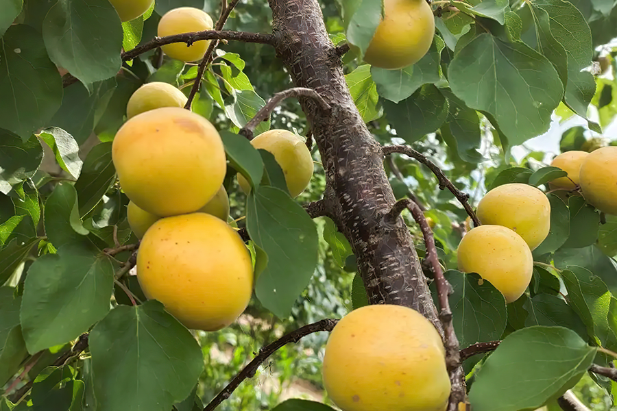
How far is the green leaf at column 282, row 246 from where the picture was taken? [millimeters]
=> roughly 314 millimeters
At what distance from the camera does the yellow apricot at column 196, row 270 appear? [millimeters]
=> roughly 298 millimeters
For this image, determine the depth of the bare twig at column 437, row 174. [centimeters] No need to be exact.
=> roughly 46 centimeters
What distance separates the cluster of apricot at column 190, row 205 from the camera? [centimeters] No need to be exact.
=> roughly 31 centimeters
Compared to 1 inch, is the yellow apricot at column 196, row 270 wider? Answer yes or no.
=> yes
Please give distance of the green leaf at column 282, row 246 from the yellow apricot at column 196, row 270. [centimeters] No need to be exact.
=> roughly 4 centimeters
